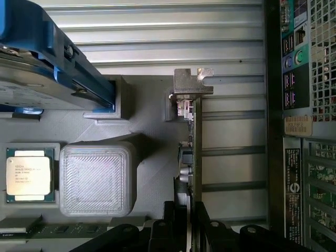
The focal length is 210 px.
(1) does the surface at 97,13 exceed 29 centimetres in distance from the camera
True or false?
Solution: False
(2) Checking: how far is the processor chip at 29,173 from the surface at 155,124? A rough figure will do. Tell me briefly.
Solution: Somewhere around 13 centimetres.
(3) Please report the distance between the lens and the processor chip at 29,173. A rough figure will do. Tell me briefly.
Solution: Estimated at 20 centimetres.
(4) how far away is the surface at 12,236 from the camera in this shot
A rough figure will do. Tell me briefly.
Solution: It's roughly 19 centimetres from the lens.
